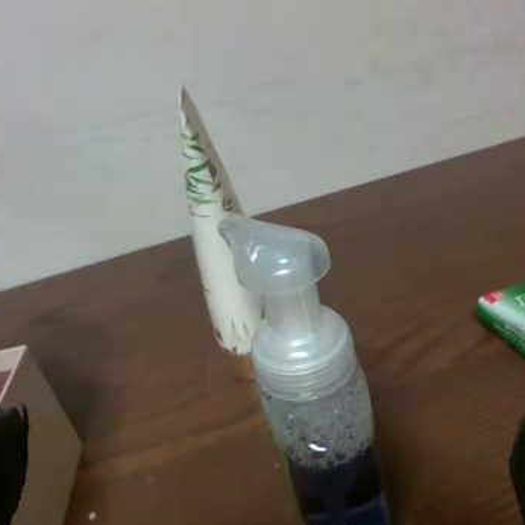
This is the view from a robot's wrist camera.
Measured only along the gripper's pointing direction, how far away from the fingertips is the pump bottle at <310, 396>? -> Approx. 74 millimetres.
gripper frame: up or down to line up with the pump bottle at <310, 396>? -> Down.
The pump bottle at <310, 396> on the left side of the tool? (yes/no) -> No.
